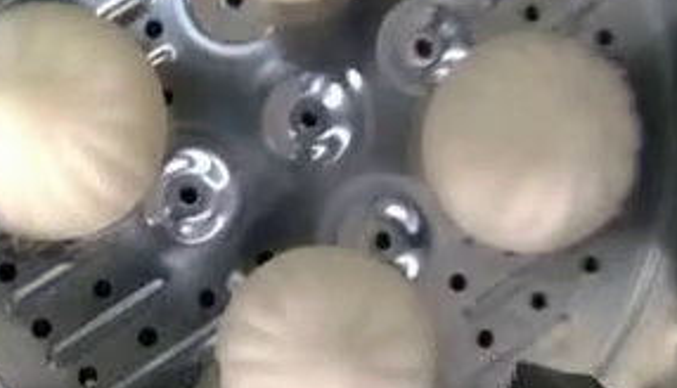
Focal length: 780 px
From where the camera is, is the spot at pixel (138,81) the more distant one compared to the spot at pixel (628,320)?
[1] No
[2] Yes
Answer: 1
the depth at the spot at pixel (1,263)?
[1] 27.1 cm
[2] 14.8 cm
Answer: 1
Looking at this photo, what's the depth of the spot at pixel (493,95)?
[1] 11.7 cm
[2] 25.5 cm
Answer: 2
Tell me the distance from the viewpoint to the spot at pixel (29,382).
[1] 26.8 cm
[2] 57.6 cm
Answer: 1
